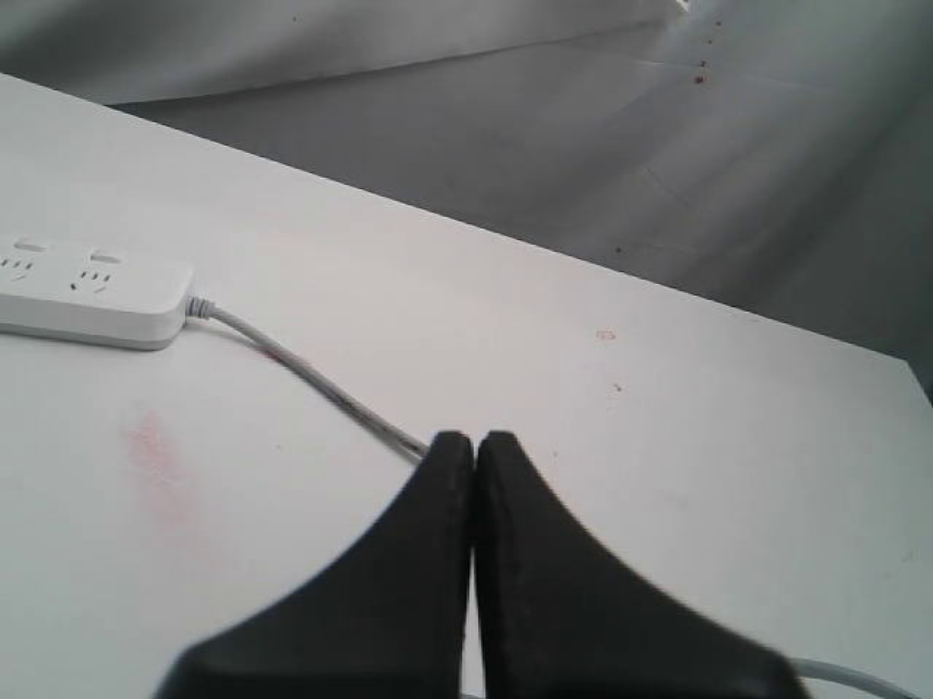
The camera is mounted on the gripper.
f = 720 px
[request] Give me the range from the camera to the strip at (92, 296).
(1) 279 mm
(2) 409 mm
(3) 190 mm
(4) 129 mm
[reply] 2
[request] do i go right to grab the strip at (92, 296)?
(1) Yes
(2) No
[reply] 2
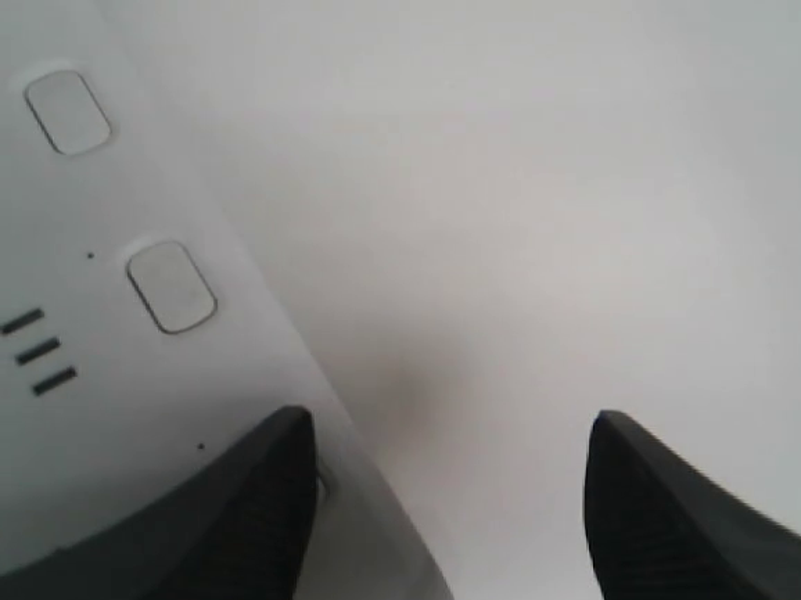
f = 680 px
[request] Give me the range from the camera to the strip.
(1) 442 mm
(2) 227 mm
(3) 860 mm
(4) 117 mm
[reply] 4
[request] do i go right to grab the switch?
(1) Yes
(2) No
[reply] 2
